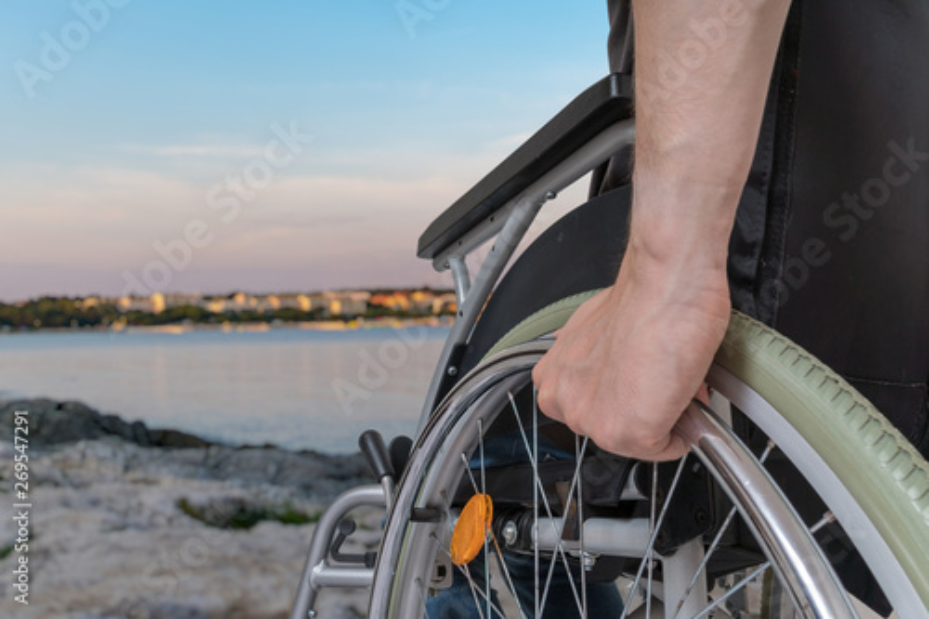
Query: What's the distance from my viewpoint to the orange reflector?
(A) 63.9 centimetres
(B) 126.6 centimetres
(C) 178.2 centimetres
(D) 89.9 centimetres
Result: (B) 126.6 centimetres
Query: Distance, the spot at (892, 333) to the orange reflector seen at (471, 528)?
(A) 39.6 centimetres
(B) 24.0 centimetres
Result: (A) 39.6 centimetres
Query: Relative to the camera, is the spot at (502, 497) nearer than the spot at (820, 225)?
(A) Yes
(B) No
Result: (B) No
